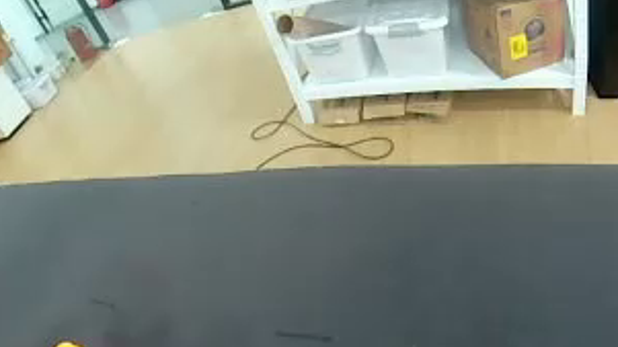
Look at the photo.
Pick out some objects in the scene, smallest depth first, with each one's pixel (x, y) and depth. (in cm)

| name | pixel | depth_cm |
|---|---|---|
| white metal shelf | [465, 72] | 132.1 |
| brown cardboard box | [419, 103] | 146.7 |
| white storage bin | [329, 56] | 149.6 |
| brown cardboard box | [378, 105] | 155.1 |
| brown cardboard box | [339, 111] | 165.2 |

